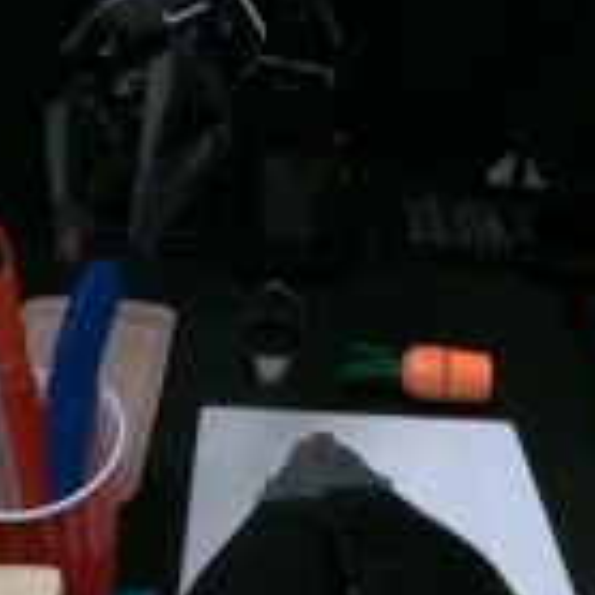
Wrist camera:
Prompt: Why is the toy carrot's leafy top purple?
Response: The toy carrot's leafy top is green, not purple.

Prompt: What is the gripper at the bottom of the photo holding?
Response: Nothing

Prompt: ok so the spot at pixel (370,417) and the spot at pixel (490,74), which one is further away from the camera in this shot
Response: spot at pixel (490,74)

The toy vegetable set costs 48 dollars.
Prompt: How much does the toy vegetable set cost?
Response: 48 dollars

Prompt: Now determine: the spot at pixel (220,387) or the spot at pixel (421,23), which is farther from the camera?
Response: spot at pixel (421,23)

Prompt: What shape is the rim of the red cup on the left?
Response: Round

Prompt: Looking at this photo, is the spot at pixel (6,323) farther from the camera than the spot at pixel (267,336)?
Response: No

